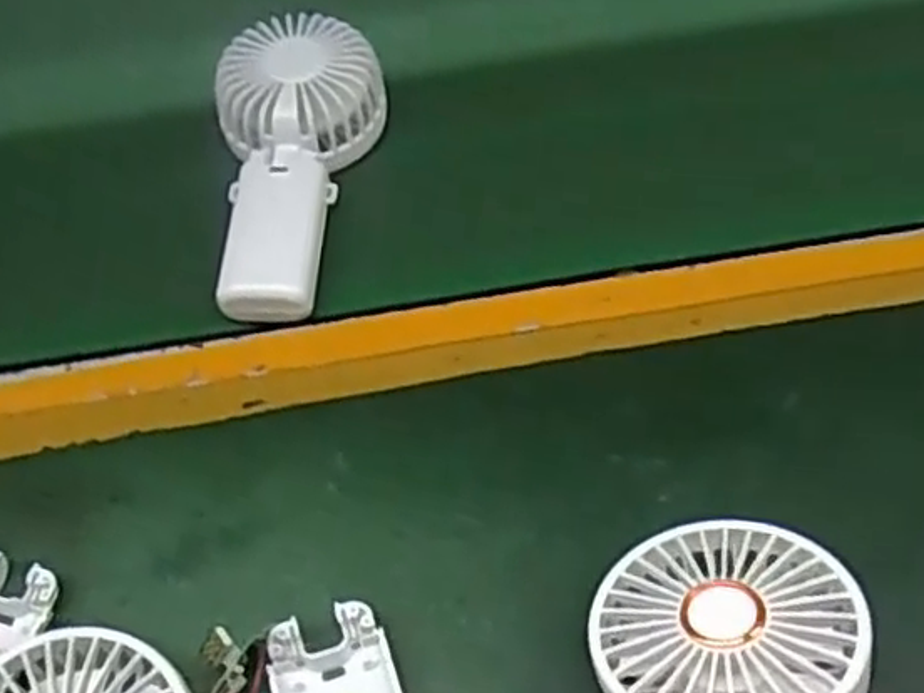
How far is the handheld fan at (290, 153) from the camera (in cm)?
52.4
